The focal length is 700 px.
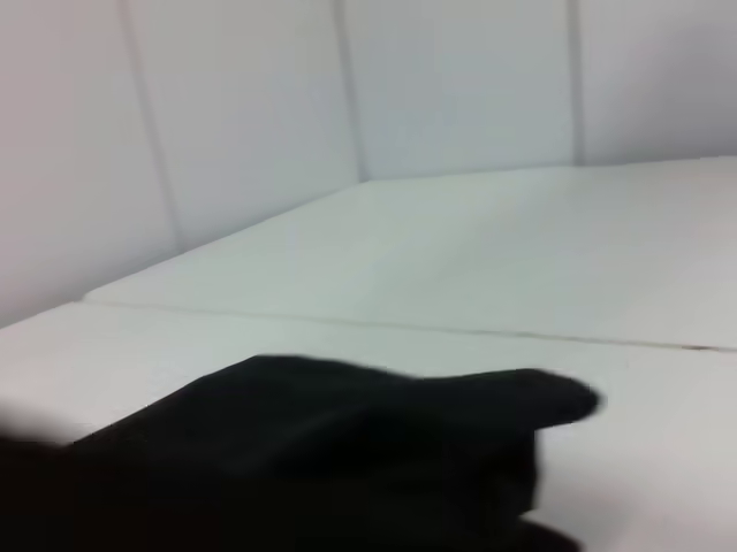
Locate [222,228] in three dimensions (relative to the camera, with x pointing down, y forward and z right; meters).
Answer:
(-0.075, 1.061, -0.233)

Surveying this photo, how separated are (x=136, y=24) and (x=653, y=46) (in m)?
0.680

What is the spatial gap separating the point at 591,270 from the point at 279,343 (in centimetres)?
27.5

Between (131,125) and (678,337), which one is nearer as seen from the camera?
(678,337)

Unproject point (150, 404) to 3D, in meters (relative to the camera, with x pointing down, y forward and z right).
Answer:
(0.086, 0.477, -0.153)

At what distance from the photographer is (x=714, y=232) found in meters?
0.642

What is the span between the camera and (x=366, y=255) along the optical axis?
2.663 ft

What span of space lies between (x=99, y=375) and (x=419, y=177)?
766mm

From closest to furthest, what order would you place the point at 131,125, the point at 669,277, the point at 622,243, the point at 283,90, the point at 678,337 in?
the point at 678,337 → the point at 669,277 → the point at 622,243 → the point at 131,125 → the point at 283,90

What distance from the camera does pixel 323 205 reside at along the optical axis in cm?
119.9

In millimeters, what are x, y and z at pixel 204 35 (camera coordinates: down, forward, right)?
(-345, 997, -243)

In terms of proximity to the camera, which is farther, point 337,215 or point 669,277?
point 337,215

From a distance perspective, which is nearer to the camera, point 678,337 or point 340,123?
point 678,337

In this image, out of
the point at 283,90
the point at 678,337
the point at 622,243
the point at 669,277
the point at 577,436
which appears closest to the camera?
the point at 577,436

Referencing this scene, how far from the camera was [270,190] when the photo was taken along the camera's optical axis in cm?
113.2

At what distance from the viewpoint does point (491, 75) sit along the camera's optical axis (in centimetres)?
108.3

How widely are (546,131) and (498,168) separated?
0.104 m

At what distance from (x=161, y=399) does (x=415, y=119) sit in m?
0.824

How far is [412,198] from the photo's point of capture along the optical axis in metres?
1.108

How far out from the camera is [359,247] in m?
0.858

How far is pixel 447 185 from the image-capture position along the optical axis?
3.809ft

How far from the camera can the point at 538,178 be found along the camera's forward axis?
1068mm

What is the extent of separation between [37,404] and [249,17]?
0.711 m
